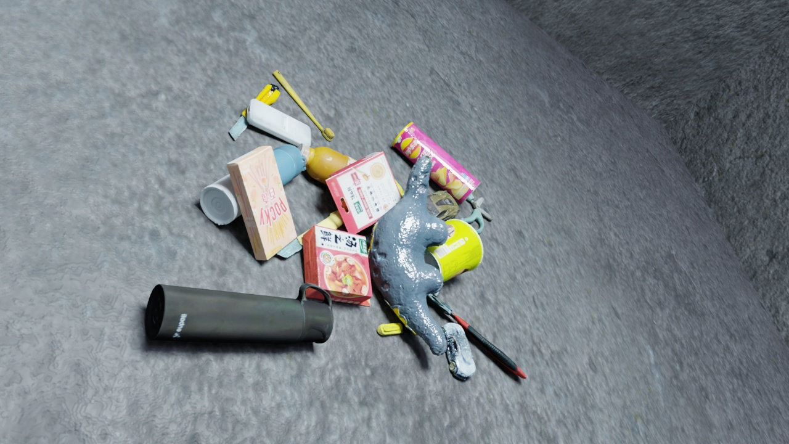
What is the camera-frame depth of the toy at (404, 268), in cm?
98.9
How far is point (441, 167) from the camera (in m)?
1.254
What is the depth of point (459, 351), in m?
0.989
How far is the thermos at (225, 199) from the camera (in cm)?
92.8
